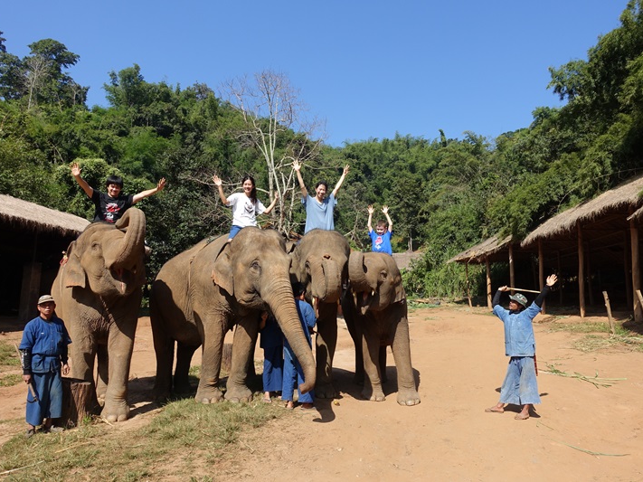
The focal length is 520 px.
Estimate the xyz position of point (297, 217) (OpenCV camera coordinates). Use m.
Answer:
(-1.60, -1.61, 35.42)

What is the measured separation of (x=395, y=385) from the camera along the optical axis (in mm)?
8255

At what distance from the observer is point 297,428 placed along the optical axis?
602 centimetres

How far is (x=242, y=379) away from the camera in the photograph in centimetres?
706

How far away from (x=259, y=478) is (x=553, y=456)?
2.96 m

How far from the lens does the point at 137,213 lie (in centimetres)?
612

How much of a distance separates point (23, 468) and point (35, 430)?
1.24 metres

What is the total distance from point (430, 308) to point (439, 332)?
9.14 meters

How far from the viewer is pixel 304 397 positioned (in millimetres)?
6730

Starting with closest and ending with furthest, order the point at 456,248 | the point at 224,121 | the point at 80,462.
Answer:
the point at 80,462, the point at 456,248, the point at 224,121

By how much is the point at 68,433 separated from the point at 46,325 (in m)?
1.26

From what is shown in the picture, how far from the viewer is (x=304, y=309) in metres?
7.16

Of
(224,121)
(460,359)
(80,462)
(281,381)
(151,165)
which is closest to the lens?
(80,462)

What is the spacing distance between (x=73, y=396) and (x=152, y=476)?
6.69ft

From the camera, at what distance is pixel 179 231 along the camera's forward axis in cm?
2448

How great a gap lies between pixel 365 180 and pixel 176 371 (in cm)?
6132

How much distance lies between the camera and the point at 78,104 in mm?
68404

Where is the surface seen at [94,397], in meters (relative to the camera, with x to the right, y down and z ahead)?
(-2.94, 2.03, 6.77)

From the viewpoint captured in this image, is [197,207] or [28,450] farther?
[197,207]

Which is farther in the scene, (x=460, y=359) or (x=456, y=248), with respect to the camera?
(x=456, y=248)

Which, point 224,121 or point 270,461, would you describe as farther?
point 224,121

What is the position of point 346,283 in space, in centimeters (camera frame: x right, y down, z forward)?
(33, 55, 673)

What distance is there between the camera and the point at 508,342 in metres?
6.67
